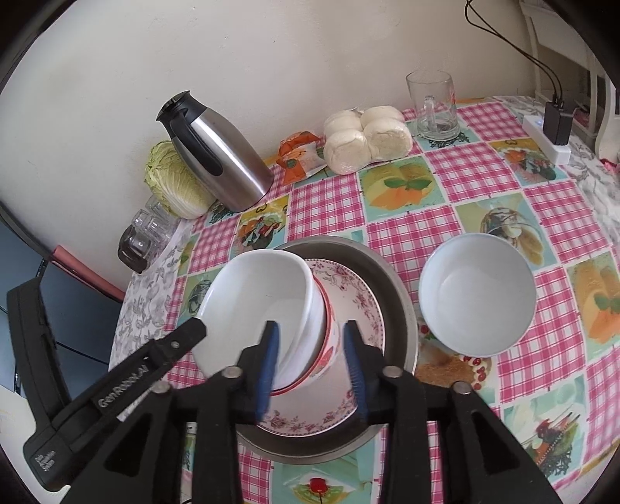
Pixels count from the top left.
Input: Range to the red-rimmed bowl located at 328,345?
Output: 159 mm
Input: Depth to the point at 144,387, please.
Output: 86 mm
Input: How much further away from here is the point at 287,144 than the point at 184,347?
Output: 308 mm
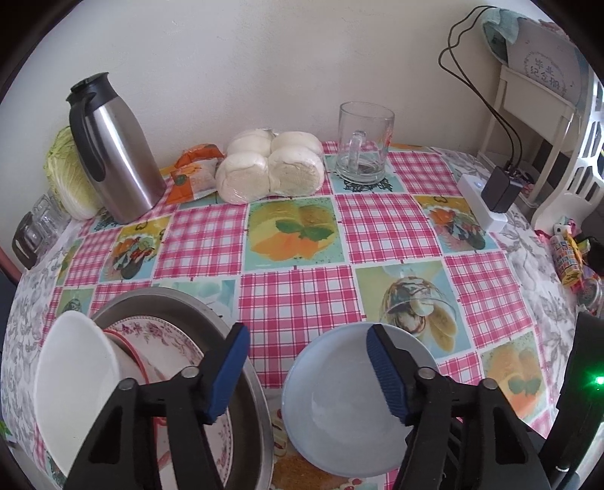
Input: Range to the metal basin located at 199,321?
Output: 160 mm
Input: Depth to the desk located at 302,298, please.
Output: 234 mm
Input: How much further away from here is the point at 385,308 than the floral plate located at 162,332?
Output: 61 mm
